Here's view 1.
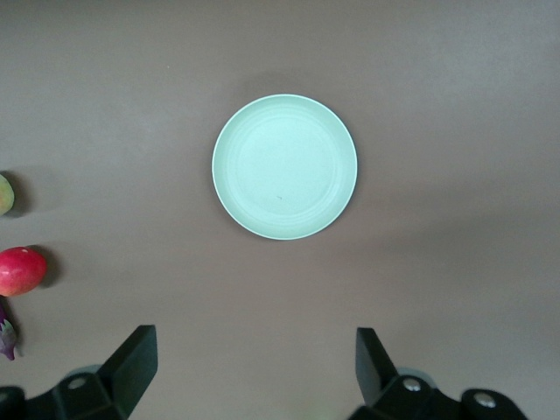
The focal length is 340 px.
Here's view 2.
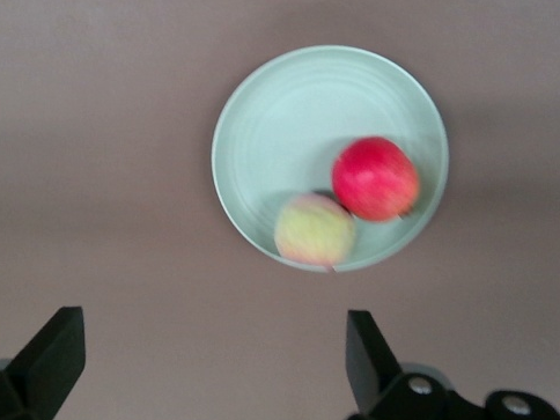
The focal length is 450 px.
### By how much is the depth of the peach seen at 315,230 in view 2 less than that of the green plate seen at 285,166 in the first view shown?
14.5 centimetres

